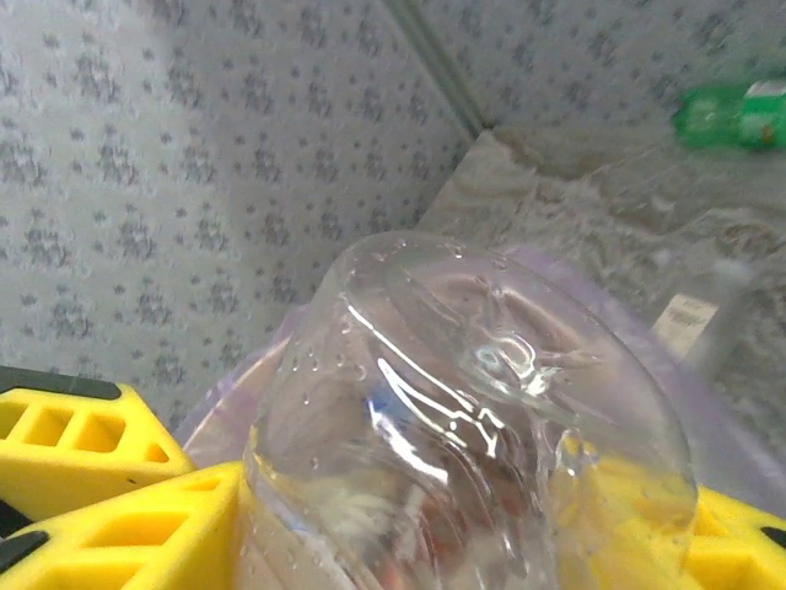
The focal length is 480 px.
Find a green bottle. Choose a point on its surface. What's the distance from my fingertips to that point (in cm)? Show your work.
Where the fingertips would meet: pixel (400, 477), depth ≈ 9.3 cm
Green bottle: pixel (743, 116), depth ≈ 45.0 cm
Ahead = object depth − fingertip depth = 45.0 − 9.3 = 35.7 cm
Right of the fingertips ≈ 33.0 cm
Down from the fingertips ≈ -20.5 cm
Distance = √(ahead² + right² + down²) = √(35.7² + 33.0² + (-20.5)²) = 52.8 cm
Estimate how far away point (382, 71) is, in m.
0.692
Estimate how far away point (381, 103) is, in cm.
70.5
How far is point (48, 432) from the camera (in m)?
0.122
